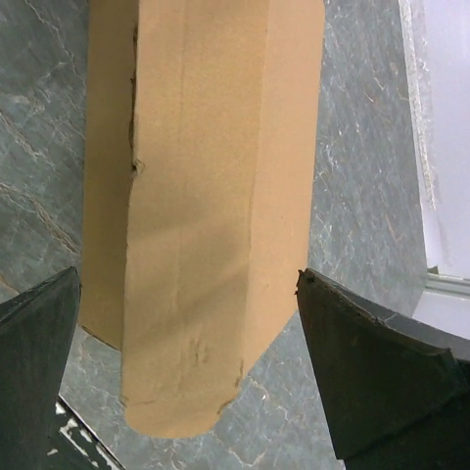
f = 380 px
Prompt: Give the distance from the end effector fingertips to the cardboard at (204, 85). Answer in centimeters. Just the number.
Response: 8.1

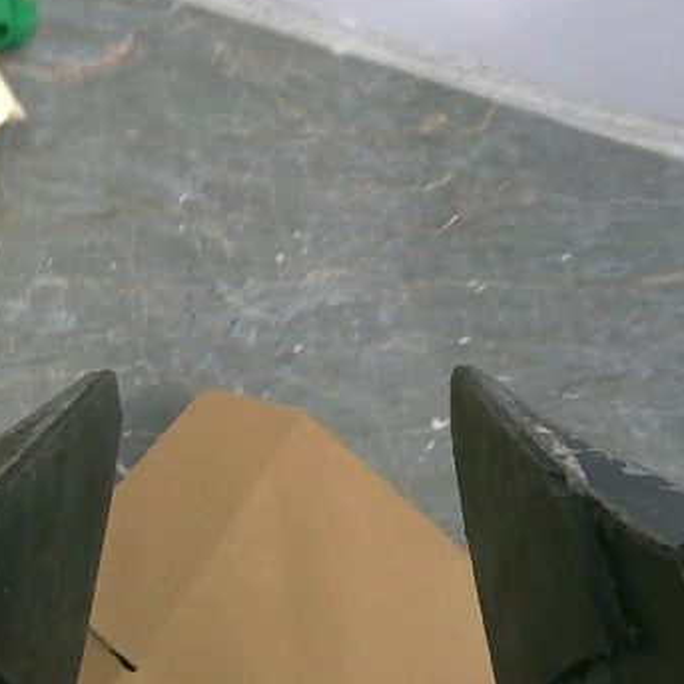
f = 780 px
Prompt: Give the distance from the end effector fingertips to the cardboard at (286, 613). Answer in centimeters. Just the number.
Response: 22.3

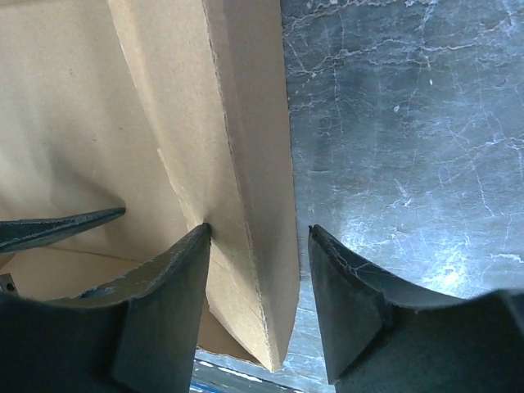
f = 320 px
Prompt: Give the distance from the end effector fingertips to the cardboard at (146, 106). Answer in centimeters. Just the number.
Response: 8.6

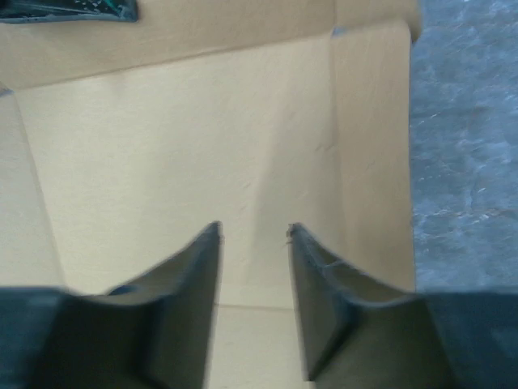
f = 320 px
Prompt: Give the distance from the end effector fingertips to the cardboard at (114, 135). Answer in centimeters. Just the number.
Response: 16.2

